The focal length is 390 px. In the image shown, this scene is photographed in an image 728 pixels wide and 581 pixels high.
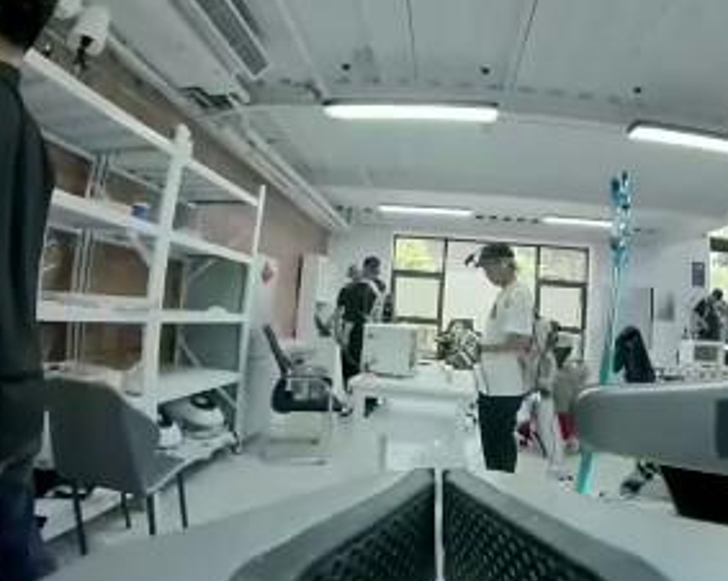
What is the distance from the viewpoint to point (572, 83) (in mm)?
3113

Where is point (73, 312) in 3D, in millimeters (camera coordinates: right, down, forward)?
(-1531, 117, 1866)

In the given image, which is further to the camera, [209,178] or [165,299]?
[165,299]

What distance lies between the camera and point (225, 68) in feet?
9.883

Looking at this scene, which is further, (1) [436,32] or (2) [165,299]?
(2) [165,299]

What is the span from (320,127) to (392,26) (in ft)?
6.905

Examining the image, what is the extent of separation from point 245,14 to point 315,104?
1186mm

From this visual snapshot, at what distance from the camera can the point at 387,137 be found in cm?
491.4

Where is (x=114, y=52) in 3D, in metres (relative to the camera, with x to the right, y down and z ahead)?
(-2.030, -1.831, 2.600)

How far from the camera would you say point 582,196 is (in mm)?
5464

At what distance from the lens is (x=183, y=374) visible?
134.53 inches

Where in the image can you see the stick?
(621, 235)

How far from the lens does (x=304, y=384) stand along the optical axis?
375.3 cm

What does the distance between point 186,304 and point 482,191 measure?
4450 millimetres

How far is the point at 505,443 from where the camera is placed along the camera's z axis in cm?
256.9

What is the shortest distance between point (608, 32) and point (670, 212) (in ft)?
13.623

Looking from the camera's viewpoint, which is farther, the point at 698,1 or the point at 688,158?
the point at 688,158

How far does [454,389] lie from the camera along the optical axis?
242.2 centimetres
